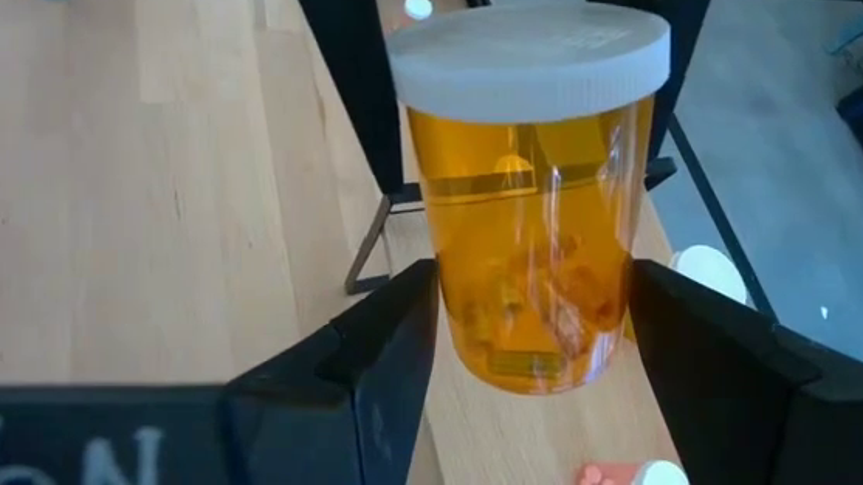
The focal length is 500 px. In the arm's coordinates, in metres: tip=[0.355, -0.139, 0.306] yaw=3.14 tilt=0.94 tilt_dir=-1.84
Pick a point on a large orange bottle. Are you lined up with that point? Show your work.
Large orange bottle: pixel (533, 230)
Going straight down, the gripper lands at: (535, 289)
Gap right in the image ≈ -0.012 m
Gap up in the image ≈ -0.001 m
Image right, in the arm's axes = (cos(yaw), sin(yaw)) = (cos(3.14), sin(3.14)) = (-1.000, 0.002)
Image up, in the arm's axes = (-sin(yaw), cos(yaw)) = (-0.002, -1.000)
Move = gap right · image right + gap up · image up = -0.012 · (-1.000, 0.002) + (-0.001) · (-0.002, -1.000) = (0.012, 0.001) m
Target = tip + move = (0.355, -0.139) + (0.012, 0.001) = (0.367, -0.138) m
Length of the move = √(0.012² + 0.001²) = 0.012 m
Lined up (within 0.02 m)? 0.012 < 0.02, so yes
